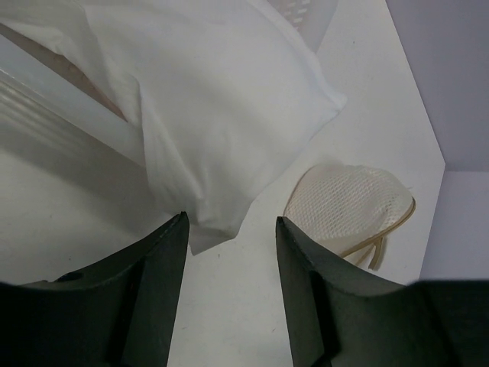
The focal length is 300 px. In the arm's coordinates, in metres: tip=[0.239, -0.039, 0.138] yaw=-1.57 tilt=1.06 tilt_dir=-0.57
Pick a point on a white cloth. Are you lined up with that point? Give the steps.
White cloth: at (222, 115)
Spot straight below the gripper: (208, 216)
Gap right in the image ≈ -0.005 m (measured in the arm's xy plane; from this camera angle, the point appears right of the landing spot)
Gap up in the image ≈ 0.052 m
Image right, in the arm's axes = (cos(yaw), sin(yaw)) = (cos(-1.57), sin(-1.57)) = (0.001, -1.000)
Image up, in the arm's axes = (-sin(yaw), cos(yaw)) = (1.000, 0.001)
Move = gap right × image right + gap up × image up = -0.005 × (0.001, -1.000) + 0.052 × (1.000, 0.001) = (0.052, 0.005) m
New position = tip + move = (0.239, -0.039) + (0.052, 0.005) = (0.291, -0.034) m
Distance to move = √(0.052² + 0.005²) = 0.052 m
Lined up (within 0.02 m)? 0.052 ≥ 0.02, so no
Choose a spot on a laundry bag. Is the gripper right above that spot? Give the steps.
Laundry bag: at (348, 202)
Spot straight below the gripper: (208, 216)
Gap right in the image ≈ 0.224 m
Gap up in the image ≈ -0.011 m (measured in the arm's xy plane; from this camera angle, the point appears above the landing spot)
Image right, in the arm's axes = (cos(yaw), sin(yaw)) = (cos(-1.57), sin(-1.57)) = (0.001, -1.000)
Image up, in the arm's axes = (-sin(yaw), cos(yaw)) = (1.000, 0.001)
Move = gap right × image right + gap up × image up = 0.224 × (0.001, -1.000) + (-0.011) × (1.000, 0.001) = (-0.011, -0.224) m
New position = tip + move = (0.239, -0.039) + (-0.011, -0.224) = (0.228, -0.263) m
Distance to move = √((-0.011)² + (-0.224)²) = 0.224 m
Lined up (within 0.02 m)? 0.224 ≥ 0.02, so no
